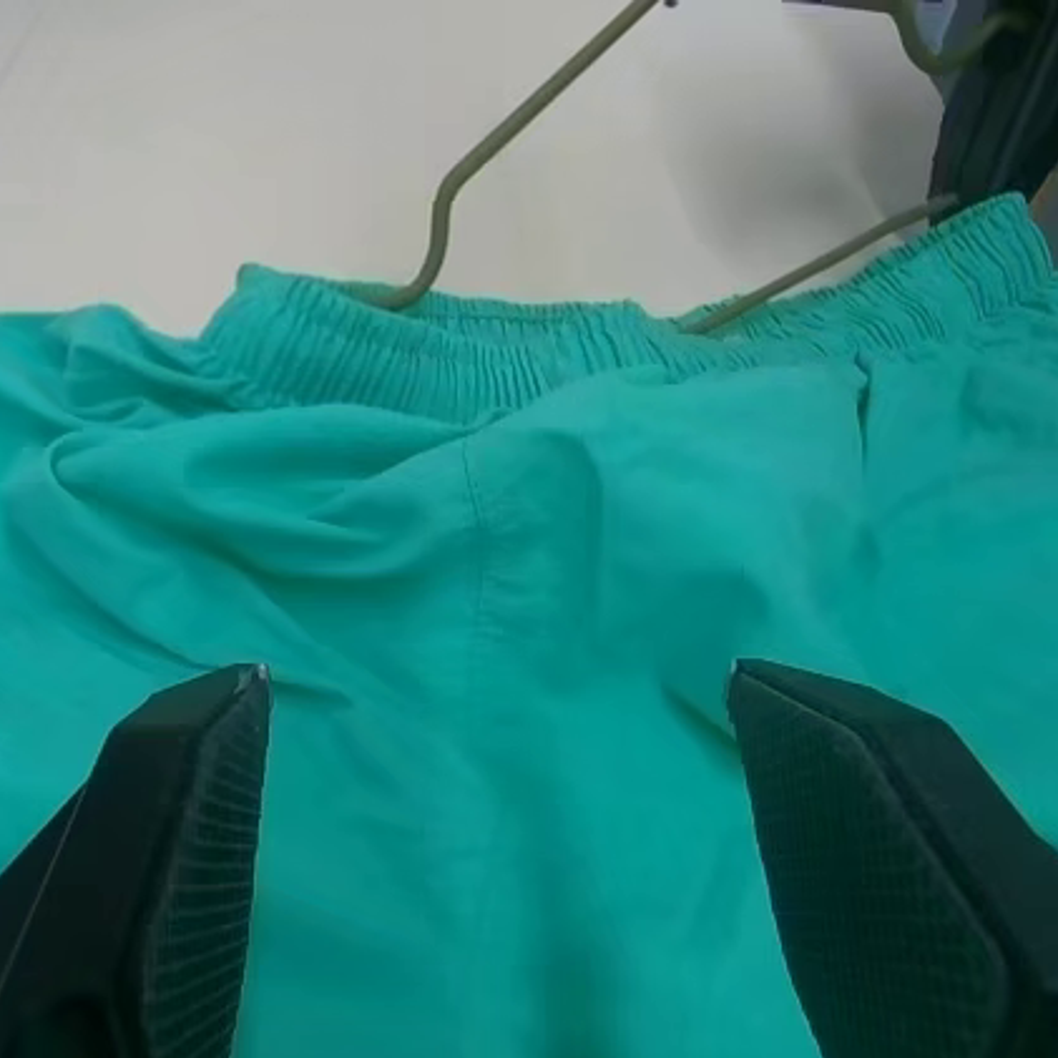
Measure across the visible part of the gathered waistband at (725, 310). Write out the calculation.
True size ~ 20.9 cm
Edge pixels: (211, 358), (1049, 280)
Size in pixels = sqrt((1049 - 211)**2 + (358 - 280)**2) = 842 px
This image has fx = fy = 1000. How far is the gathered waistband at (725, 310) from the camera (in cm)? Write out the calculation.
Depth = focal length * true size / size in pixels = 1000 * 20.9 / 842 = 24.8 cm
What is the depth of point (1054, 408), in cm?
21.2
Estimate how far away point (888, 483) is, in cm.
20.7
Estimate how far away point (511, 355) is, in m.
0.236
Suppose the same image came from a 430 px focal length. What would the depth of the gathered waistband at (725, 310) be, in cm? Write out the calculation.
Depth = focal length * true size / size in pixels = 430 * 20.9 / 842 = 10.7 cm
